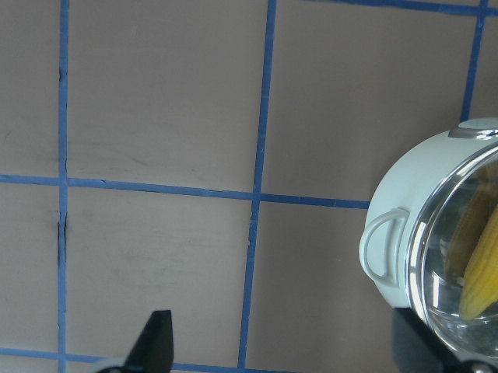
Prompt: To center the gripper on the lid located at (452, 262), go left or right?
Response: right

Prompt: Side offset from my fingertips to the corn located at (479, 293)?
Response: right 230 millimetres

Prompt: Would a 120 millimetres advance of the TCP along its approach vector fall short of the corn located at (479, 293)? Return a boolean.
Response: true

Prompt: how far forward along the gripper's axis is the lid located at (452, 262) relative to the finger tips
Response: 245 millimetres

